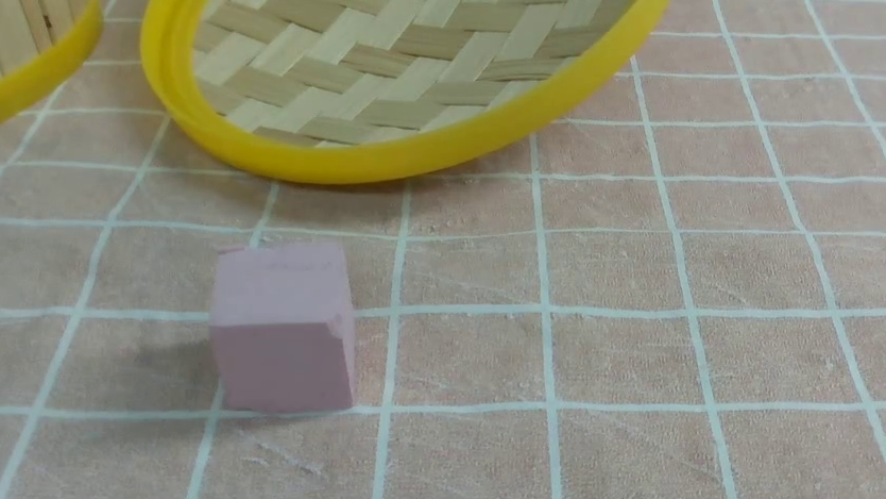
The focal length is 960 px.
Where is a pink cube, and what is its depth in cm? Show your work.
Pixel: (284, 325)
Edges: (278, 246), (285, 411)
Span in the image = √((285 − 278)² + (411 − 246)²) = 165 px
Physical span ≈ 4.7 cm
Depth = focal length × physical span ÷ span in the image = 960 × 4.7 ÷ 165 = 27.3 cm
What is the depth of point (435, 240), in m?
0.337
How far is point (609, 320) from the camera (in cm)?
31.1
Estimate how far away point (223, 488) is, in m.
0.257
